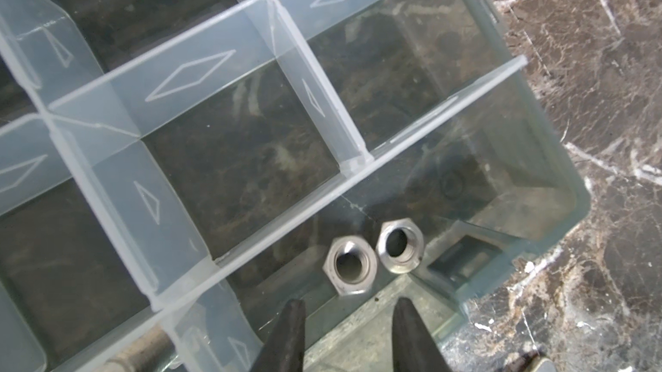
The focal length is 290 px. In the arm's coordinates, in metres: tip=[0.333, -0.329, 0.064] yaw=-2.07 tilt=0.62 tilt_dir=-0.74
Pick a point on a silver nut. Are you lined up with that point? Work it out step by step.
Silver nut: at (349, 267)
Going straight down, the gripper lands at: (332, 286)
Gap right in the picture ≈ 0.009 m
Gap up in the picture ≈ 0.004 m
Picture right, in the arm's axes = (cos(yaw), sin(yaw)) = (cos(-2.07), sin(-2.07)) = (-0.479, -0.878)
Picture up, in the arm's axes = (-sin(yaw), cos(yaw)) = (0.878, -0.479)
Move = gap right × picture right + gap up × picture up = 0.009 × (-0.479, -0.878) + 0.004 × (0.878, -0.479) = (-0.001, -0.010) m
Goal = tip + move = (0.333, -0.329) + (-0.001, -0.010) = (0.332, -0.339) m
Length of the move = √((-0.001)² + (-0.010)²) = 0.010 m
Lined up (within 0.02 m)? 0.010 < 0.02, so yes
